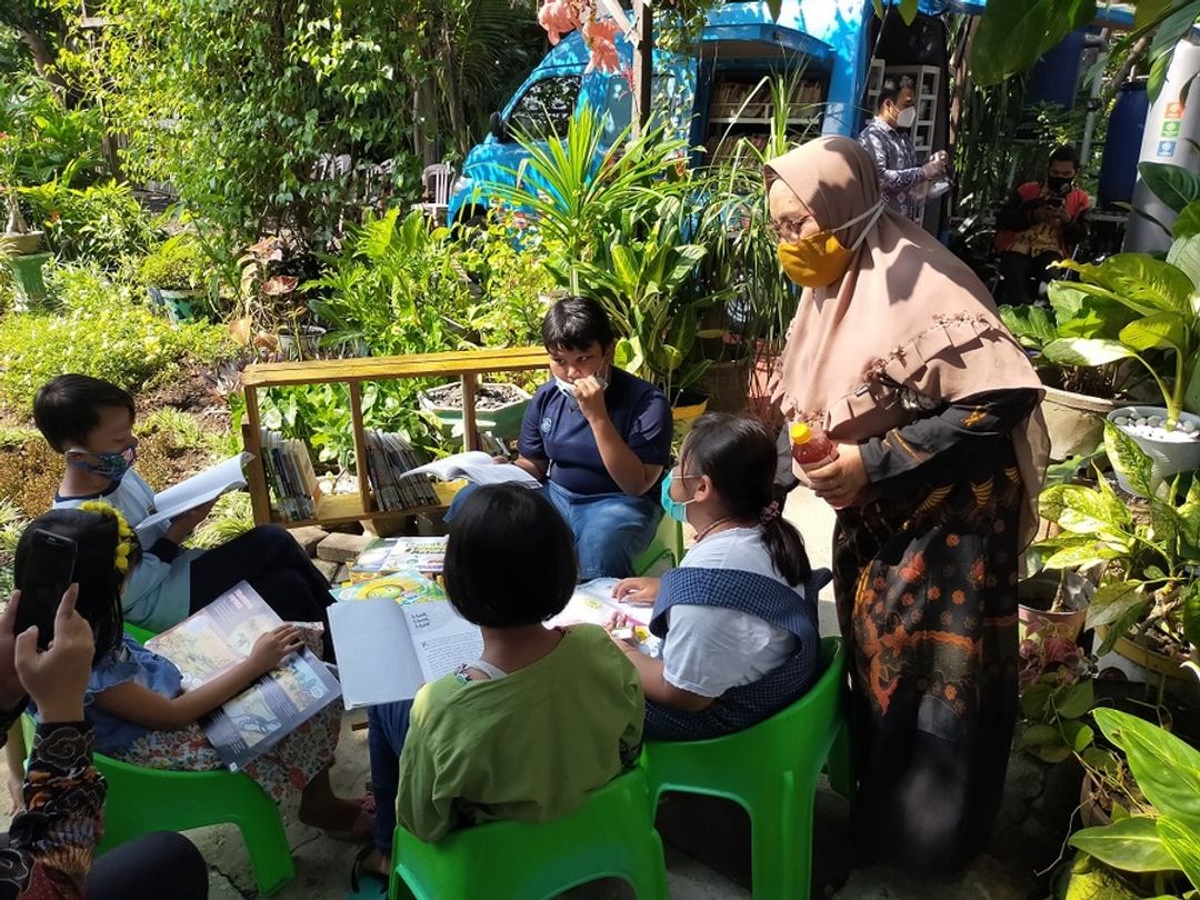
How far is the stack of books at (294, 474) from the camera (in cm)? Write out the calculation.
Edge pixels: (266, 427), (295, 521)
True span: about 33.4 cm
Span in the image = sqrt((295 - 266)^2 + (521 - 427)^2) = 98 px
Focal length: about 900 px
Distance = focal length * true span / span in the image = 900 * 33.4 / 98 = 306.7 cm
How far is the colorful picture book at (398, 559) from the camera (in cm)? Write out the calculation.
Edge pixels: (356, 558), (444, 554)
True span: about 25.1 cm
Span in the image = sqrt((444 - 356)^2 + (558 - 554)^2) = 88 px
Distance = focal length * true span / span in the image = 900 * 25.1 / 88 = 256.7 cm
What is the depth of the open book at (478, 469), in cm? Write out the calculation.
Edge pixels: (405, 472), (541, 486)
True span: about 39.2 cm
Span in the image = sqrt((541 - 405)^2 + (486 - 472)^2) = 137 px
Distance = focal length * true span / span in the image = 900 * 39.2 / 137 = 257.5 cm
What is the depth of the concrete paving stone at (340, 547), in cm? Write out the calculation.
Edge pixels: (317, 544), (364, 550)
True span: about 17.7 cm
Span in the image = sqrt((364 - 317)^2 + (550 - 544)^2) = 47 px
Distance = focal length * true span / span in the image = 900 * 17.7 / 47 = 338.9 cm
